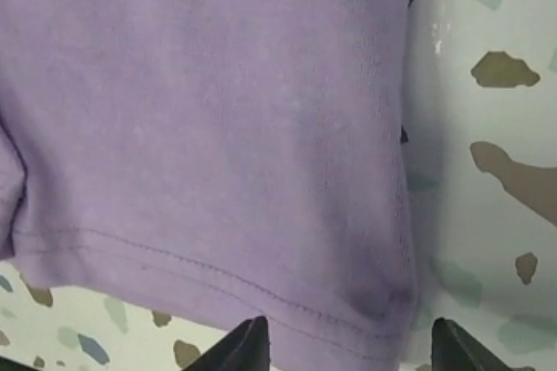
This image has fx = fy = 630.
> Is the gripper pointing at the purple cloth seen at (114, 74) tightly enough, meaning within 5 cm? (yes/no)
no
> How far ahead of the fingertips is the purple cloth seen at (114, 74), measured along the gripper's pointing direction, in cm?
5.9 cm
